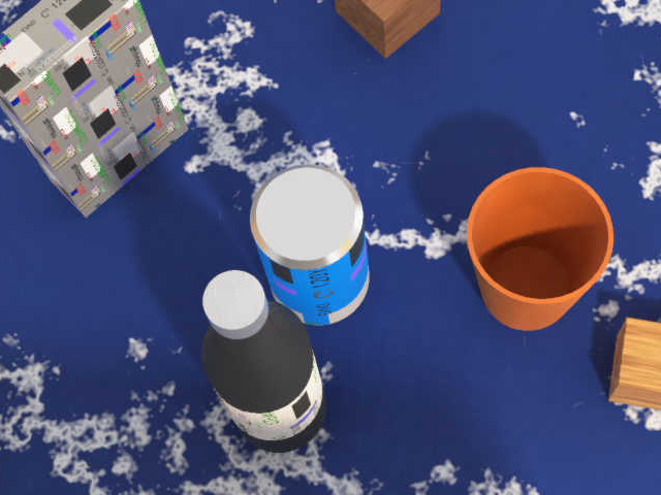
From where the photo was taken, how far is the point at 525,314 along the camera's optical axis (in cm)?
80.3

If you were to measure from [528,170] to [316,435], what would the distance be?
0.217 metres

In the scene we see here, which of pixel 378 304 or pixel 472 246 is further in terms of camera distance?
pixel 378 304

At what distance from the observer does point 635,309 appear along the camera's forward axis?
2.833 feet

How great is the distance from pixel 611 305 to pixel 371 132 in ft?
0.664

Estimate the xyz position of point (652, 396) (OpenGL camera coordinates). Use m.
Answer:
(0.198, -0.092, -0.813)

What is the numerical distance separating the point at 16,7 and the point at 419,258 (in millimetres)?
352

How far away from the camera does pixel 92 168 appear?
0.865 meters

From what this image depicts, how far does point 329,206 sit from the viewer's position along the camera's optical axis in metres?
0.770

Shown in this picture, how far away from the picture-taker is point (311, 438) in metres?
0.845

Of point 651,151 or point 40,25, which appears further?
point 651,151

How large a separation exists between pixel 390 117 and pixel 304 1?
0.112m

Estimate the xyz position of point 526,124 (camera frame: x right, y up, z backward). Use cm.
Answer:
(13.5, 8.5, -91.3)

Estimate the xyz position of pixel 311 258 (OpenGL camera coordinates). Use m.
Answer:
(-0.011, -0.006, -0.760)

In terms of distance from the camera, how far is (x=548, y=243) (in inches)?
34.11

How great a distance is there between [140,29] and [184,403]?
0.243 metres

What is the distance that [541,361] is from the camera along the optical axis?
2.807 ft

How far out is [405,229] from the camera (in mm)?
892

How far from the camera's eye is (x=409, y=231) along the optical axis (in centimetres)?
89.1

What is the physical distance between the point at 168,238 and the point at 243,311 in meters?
0.275
